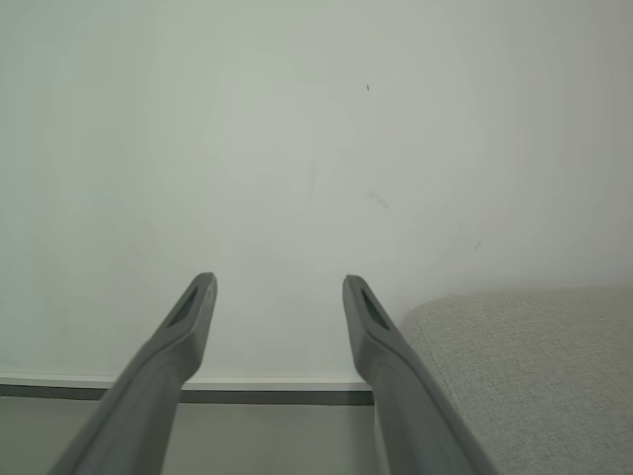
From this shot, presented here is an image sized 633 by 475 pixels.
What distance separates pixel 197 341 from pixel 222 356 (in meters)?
0.613

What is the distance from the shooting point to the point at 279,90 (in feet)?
1.535

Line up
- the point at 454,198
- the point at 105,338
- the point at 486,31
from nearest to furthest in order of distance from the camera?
the point at 486,31, the point at 454,198, the point at 105,338

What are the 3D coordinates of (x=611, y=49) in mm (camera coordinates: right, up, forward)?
(384, 245, 453)

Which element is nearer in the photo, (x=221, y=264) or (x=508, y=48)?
(x=508, y=48)

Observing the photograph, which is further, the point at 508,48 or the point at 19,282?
the point at 19,282

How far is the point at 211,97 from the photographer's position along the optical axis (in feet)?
1.536

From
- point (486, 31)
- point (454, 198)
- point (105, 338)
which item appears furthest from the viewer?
point (105, 338)

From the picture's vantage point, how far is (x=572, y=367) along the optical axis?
0.939 ft

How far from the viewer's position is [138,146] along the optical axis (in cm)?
48.7

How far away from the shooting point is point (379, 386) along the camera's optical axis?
0.259 ft

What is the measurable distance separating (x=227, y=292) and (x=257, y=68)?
367 millimetres

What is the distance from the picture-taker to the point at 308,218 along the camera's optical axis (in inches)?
20.95

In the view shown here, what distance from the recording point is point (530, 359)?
0.305 meters

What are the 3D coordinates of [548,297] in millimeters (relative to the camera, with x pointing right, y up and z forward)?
(271, -71, 395)

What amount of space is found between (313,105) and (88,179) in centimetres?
38.7

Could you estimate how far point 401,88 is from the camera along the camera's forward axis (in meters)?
0.471

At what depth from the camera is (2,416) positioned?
0.610 metres

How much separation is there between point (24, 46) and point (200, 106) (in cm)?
27.6

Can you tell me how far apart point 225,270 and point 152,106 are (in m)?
0.284

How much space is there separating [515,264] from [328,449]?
0.469 meters

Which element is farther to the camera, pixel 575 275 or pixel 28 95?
pixel 575 275

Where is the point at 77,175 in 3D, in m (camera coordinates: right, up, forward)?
(-0.400, 0.105, 0.500)
